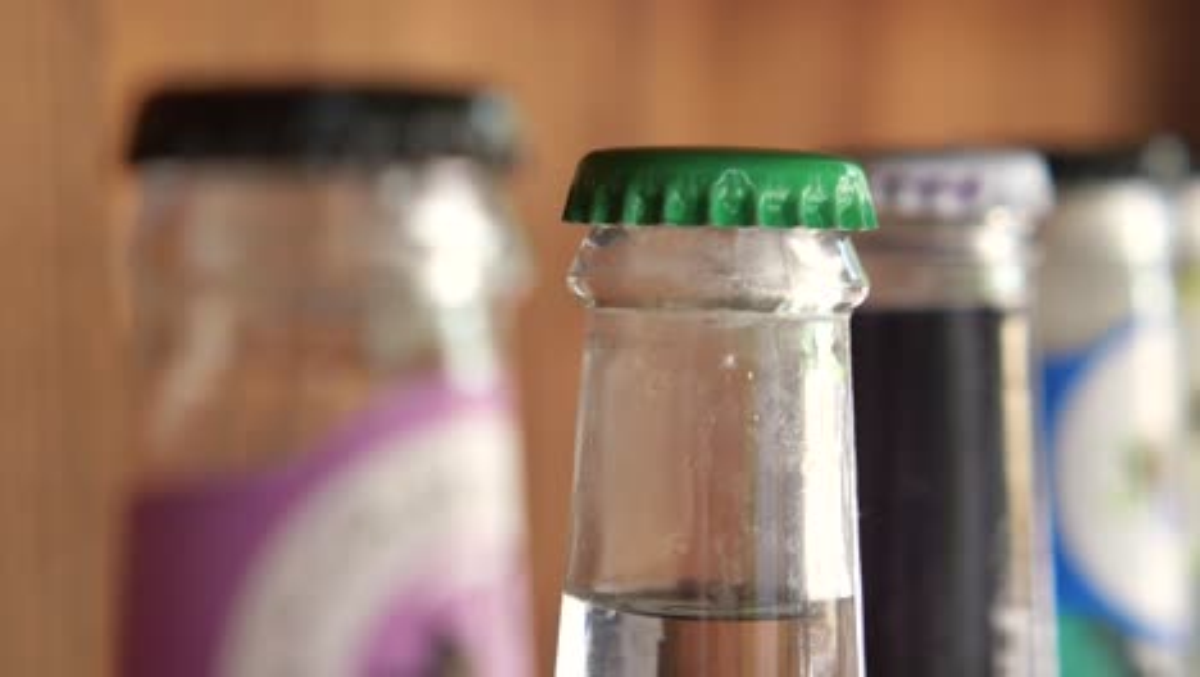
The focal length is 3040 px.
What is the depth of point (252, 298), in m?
0.485
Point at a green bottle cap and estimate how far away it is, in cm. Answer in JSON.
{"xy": [721, 188], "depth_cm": 34.0}
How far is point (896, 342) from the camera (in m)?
0.405
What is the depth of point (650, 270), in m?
0.348
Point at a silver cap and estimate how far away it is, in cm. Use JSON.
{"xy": [960, 183], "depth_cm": 42.6}
